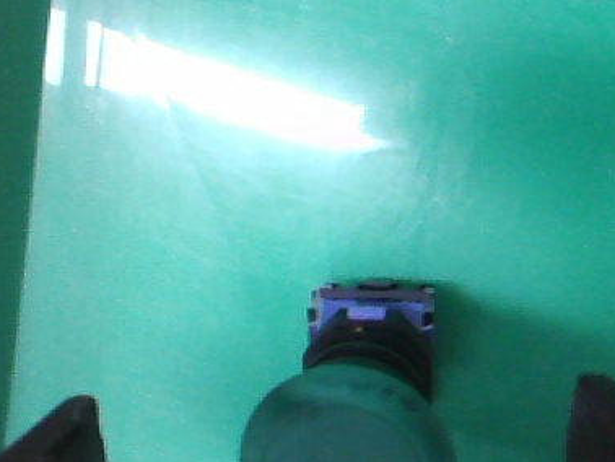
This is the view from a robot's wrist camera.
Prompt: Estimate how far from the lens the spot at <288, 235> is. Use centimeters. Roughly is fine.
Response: 21 centimeters

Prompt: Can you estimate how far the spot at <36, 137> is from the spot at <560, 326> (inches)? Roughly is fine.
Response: 6 inches

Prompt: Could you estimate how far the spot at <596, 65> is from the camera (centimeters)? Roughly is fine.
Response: 19 centimeters

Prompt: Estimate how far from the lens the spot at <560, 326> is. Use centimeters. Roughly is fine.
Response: 20 centimeters

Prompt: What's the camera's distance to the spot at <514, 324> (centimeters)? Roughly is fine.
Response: 20 centimeters

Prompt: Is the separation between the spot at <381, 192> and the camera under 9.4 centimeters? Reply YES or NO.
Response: NO

